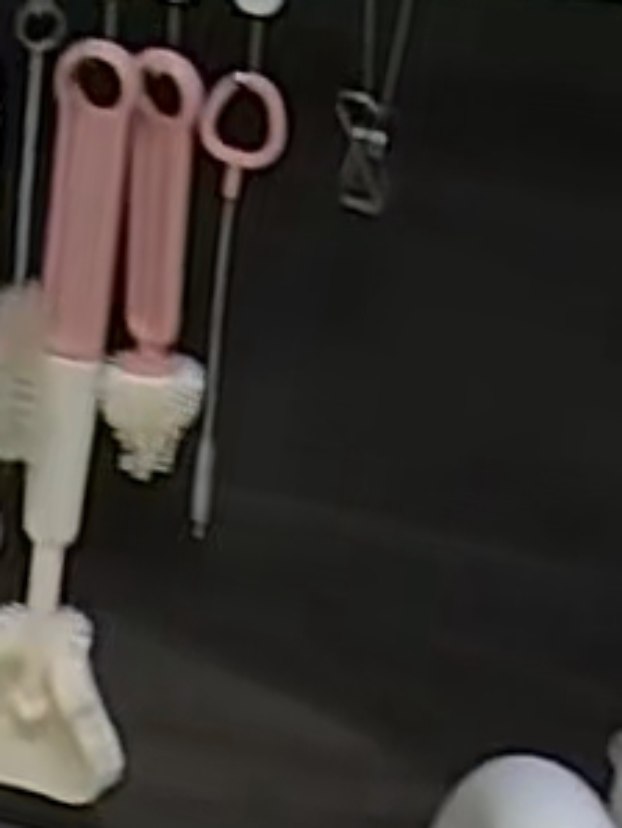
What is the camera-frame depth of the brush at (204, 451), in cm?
56.0
